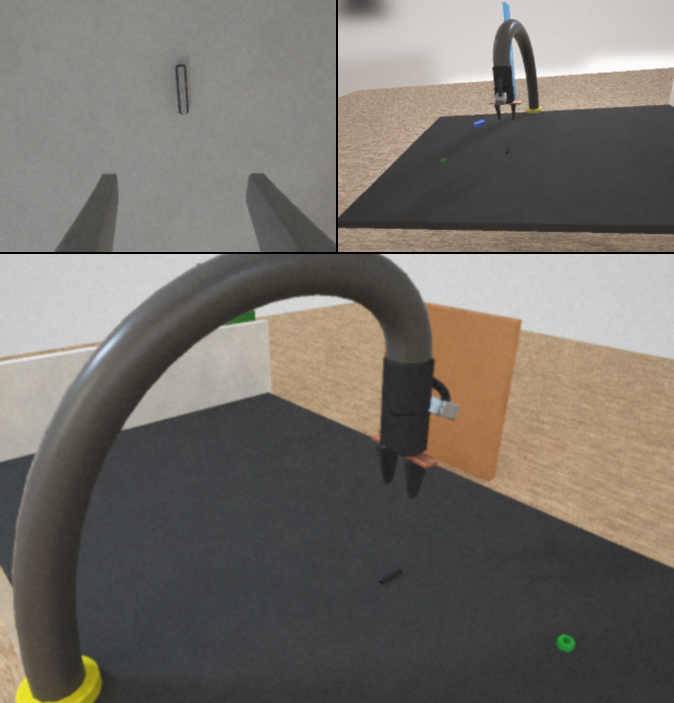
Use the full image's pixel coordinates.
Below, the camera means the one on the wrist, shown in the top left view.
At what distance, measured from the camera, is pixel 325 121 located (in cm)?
28.4

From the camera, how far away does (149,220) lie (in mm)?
332

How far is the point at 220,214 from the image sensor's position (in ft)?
1.09

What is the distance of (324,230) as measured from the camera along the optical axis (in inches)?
13.73

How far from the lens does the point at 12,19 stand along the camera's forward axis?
22.6 cm

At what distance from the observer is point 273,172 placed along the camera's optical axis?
309mm

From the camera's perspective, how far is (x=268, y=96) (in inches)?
10.58

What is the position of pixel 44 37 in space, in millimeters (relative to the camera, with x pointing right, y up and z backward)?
(-100, 72, -235)

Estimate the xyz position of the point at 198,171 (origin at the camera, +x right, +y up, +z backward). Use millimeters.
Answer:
(29, -44, -304)

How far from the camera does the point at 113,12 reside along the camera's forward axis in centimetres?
22.8

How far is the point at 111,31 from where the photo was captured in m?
0.23

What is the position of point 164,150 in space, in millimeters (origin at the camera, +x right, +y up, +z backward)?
(-4, -23, -291)
